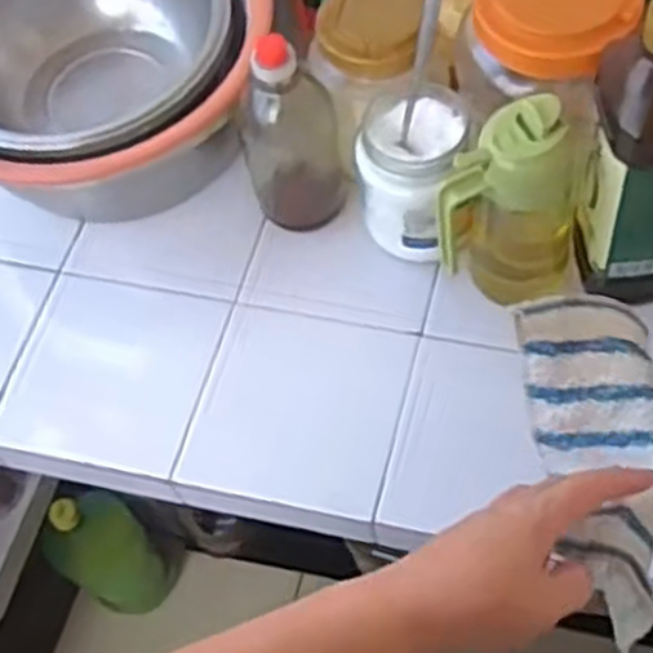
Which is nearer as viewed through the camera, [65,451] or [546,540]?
[546,540]

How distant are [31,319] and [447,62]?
38.4 cm

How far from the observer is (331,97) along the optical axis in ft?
2.457

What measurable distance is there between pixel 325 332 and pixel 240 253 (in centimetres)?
10.2

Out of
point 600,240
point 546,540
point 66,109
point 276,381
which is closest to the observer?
point 546,540

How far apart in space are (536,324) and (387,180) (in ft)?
0.648

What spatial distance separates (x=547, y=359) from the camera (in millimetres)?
575

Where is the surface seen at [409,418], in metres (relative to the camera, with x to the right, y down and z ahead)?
(0.062, 0.068, 0.743)

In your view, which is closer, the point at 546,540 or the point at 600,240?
the point at 546,540

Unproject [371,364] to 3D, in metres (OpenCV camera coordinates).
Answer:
(0.035, 0.029, 0.765)

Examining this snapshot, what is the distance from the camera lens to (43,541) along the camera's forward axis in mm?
1209

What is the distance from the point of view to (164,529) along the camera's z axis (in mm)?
1391

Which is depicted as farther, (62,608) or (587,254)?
(62,608)

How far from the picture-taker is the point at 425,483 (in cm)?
73.8

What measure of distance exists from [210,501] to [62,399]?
13.8 cm

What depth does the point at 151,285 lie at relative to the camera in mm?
818

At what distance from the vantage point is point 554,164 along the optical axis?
2.143 feet

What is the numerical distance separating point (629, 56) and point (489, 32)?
123mm

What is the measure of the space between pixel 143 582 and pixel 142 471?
1.883 ft

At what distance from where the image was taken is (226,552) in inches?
54.08

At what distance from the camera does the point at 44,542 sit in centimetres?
120.7

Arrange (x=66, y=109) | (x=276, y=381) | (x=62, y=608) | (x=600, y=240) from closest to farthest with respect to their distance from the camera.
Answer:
(x=600, y=240)
(x=276, y=381)
(x=66, y=109)
(x=62, y=608)

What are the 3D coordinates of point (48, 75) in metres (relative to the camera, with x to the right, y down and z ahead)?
(-0.231, -0.211, 0.859)
